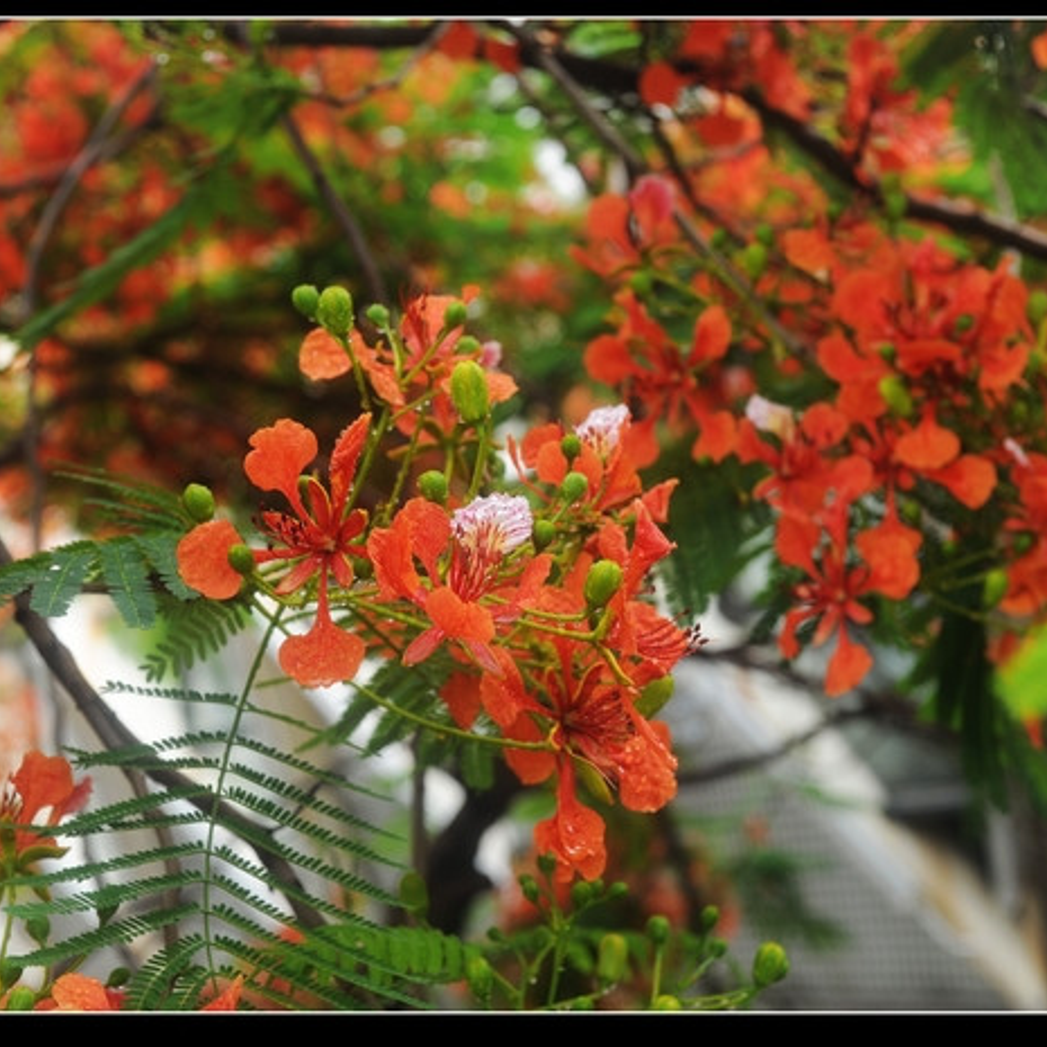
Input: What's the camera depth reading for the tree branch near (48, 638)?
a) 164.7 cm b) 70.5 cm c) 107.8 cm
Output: c
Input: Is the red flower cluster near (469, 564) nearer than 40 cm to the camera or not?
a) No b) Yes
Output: a
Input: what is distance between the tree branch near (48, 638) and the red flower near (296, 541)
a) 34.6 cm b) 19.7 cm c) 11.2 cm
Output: b
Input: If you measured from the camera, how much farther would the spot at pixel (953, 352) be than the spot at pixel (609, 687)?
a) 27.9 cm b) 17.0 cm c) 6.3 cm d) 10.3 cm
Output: a
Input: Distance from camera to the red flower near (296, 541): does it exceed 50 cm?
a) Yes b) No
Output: a
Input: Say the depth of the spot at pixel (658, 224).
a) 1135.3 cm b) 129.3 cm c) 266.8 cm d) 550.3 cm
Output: b
